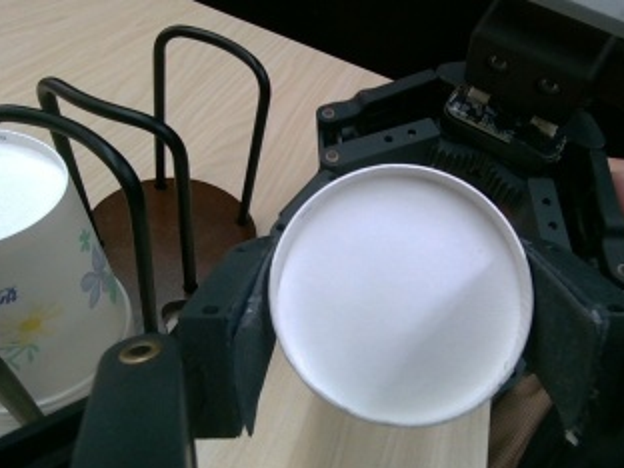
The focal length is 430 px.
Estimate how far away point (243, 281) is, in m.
0.081
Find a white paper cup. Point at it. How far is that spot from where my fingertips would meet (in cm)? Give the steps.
Where the fingertips would meet: pixel (391, 265), depth ≈ 11.2 cm
White paper cup: pixel (401, 281), depth ≈ 8.7 cm
Ahead = object depth − fingertip depth = 8.7 − 11.2 = -2.5 cm
Right of the fingertips ≈ -0.1 cm
Down from the fingertips ≈ 0.2 cm
Distance = √(ahead² + right² + down²) = √((-2.5)² + (-0.1)² + 0.2²) = 2.5 cm
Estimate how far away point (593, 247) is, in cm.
15.1
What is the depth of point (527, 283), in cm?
8.5
